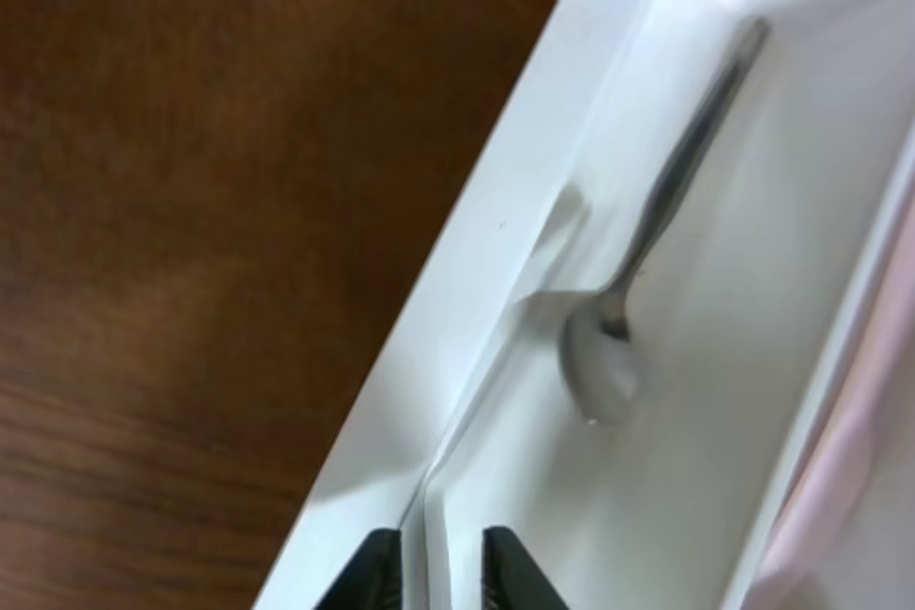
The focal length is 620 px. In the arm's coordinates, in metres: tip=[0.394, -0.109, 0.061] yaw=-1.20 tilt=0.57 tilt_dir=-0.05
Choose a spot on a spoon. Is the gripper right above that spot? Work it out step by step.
Spoon: pixel (599, 360)
Where the gripper would land: (409, 523)
Gap right in the picture ≈ 0.061 m
Gap up in the picture ≈ 0.033 m
Picture right, in the arm's axes = (cos(yaw), sin(yaw)) = (cos(-1.20), sin(-1.20)) = (0.362, -0.932)
Picture up, in the arm's axes = (-sin(yaw), cos(yaw)) = (0.932, 0.362)
Move = gap right × picture right + gap up × picture up = 0.061 × (0.362, -0.932) + 0.033 × (0.932, 0.362) = (0.053, -0.045) m
Goal = tip + move = (0.394, -0.109) + (0.053, -0.045) = (0.447, -0.154) m
Length of the move = √(0.053² + (-0.045)²) = 0.070 m
Lined up (within 0.02 m)? 0.070 ≥ 0.02, so no
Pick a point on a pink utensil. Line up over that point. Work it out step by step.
Pink utensil: pixel (821, 501)
Where the gripper would land: (409, 523)
Gap right in the picture ≈ 0.140 m
Gap up in the picture ≈ -0.010 m (measured parallel to the ground, though from here the point appears above the landing spot)
Picture right, in the arm's axes = (cos(yaw), sin(yaw)) = (cos(-1.20), sin(-1.20)) = (0.362, -0.932)
Picture up, in the arm's axes = (-sin(yaw), cos(yaw)) = (0.932, 0.362)
Move = gap right × picture right + gap up × picture up = 0.140 × (0.362, -0.932) + (-0.010) × (0.932, 0.362) = (0.041, -0.134) m
Goal = tip + move = (0.394, -0.109) + (0.041, -0.134) = (0.435, -0.243) m
Length of the move = √(0.041² + (-0.134)²) = 0.140 m
Lined up to begin with (within 0.02 m)? 0.140 ≥ 0.02, so no
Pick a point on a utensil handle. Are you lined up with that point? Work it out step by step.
Utensil handle: pixel (686, 154)
Where the gripper would land: (409, 523)
Gap right in the picture ≈ 0.091 m
Gap up in the picture ≈ 0.096 m
Picture right, in the arm's axes = (cos(yaw), sin(yaw)) = (cos(-1.20), sin(-1.20)) = (0.362, -0.932)
Picture up, in the arm's axes = (-sin(yaw), cos(yaw)) = (0.932, 0.362)
Move = gap right × picture right + gap up × picture up = 0.091 × (0.362, -0.932) + 0.096 × (0.932, 0.362) = (0.122, -0.050) m
Goal = tip + move = (0.394, -0.109) + (0.122, -0.050) = (0.516, -0.159) m
Length of the move = √(0.122² + (-0.050)²) = 0.132 m
Lined up (within 0.02 m)? 0.132 ≥ 0.02, so no
